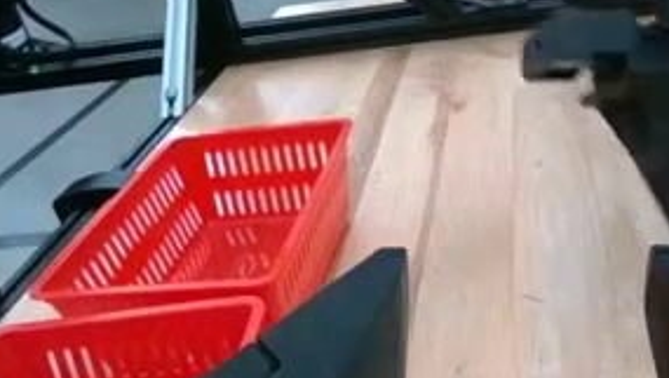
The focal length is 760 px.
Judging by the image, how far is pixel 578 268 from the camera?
1.179 ft

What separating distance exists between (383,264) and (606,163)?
37.2cm

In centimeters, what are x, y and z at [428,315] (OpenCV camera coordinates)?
(4.5, 5.9, 35.6)

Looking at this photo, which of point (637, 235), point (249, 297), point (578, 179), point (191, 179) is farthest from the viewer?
point (191, 179)

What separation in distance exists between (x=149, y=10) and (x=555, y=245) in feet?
10.45

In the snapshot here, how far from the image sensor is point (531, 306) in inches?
13.56

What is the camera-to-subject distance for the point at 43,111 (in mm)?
3300

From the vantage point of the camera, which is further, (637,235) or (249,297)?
(637,235)

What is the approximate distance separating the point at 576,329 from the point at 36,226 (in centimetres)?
225.1

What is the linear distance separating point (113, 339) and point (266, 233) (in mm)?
150

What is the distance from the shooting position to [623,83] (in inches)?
12.00

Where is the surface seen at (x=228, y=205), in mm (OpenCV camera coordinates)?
(-60, 9, 468)

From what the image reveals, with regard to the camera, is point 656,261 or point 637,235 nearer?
point 656,261

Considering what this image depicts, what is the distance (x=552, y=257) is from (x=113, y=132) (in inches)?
107.11

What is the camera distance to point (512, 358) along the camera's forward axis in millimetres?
320

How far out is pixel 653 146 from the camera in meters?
0.31

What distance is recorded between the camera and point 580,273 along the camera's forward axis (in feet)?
1.17

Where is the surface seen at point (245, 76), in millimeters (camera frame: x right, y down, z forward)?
(-79, -104, 715)

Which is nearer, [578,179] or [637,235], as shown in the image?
[637,235]

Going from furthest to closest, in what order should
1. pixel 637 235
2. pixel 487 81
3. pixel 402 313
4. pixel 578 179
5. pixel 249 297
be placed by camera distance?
pixel 487 81 > pixel 578 179 > pixel 637 235 > pixel 249 297 > pixel 402 313

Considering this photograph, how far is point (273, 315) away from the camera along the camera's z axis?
0.32 metres

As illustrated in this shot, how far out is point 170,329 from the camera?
310 mm

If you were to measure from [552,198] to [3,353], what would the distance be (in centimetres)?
27.4
